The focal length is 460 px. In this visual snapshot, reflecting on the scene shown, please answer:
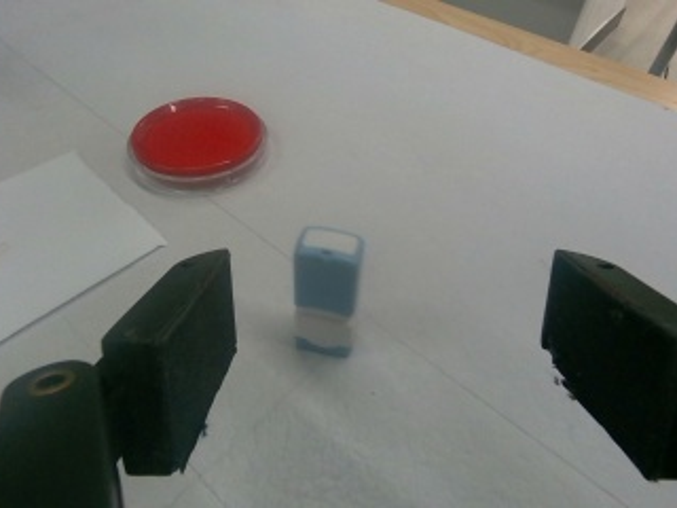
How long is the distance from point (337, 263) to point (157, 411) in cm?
9.1

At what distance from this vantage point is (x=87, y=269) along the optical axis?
0.726 feet

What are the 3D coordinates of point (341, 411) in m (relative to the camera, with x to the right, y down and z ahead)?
(0.001, 0.061, 0.179)

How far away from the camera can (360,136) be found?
0.988 ft

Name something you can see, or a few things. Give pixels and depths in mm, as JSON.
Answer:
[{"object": "small blue stamp", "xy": [326, 288], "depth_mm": 163}]

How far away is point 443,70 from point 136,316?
35.1 cm

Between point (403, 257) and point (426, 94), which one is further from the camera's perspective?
point (426, 94)

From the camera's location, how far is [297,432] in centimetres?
17.4

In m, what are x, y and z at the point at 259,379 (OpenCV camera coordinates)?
(-0.032, 0.051, 0.187)

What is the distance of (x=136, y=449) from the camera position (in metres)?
0.069

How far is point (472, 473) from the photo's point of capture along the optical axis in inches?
6.50

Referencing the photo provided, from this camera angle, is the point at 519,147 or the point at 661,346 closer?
the point at 661,346

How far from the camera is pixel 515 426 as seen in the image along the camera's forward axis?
6.96 inches

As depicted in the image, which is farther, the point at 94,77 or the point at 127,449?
the point at 94,77

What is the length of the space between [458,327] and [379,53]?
265 mm

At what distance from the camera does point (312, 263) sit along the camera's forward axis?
0.509 feet

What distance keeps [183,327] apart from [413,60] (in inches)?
14.09

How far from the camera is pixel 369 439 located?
0.566ft
